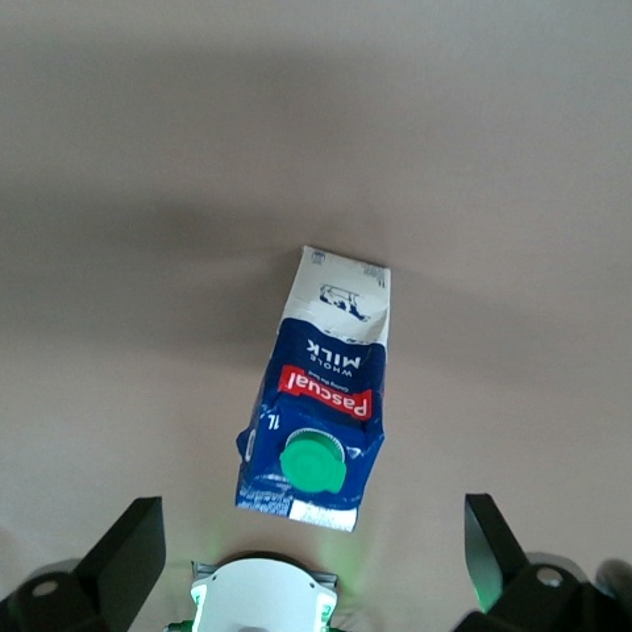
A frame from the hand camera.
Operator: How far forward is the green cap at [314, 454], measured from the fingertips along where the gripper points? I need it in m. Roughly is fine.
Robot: Roughly 0.10 m
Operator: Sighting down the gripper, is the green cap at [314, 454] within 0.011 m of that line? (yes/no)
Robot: No
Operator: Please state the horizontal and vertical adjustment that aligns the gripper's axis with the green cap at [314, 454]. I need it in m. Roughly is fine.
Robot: Left 0.01 m, down 0.02 m
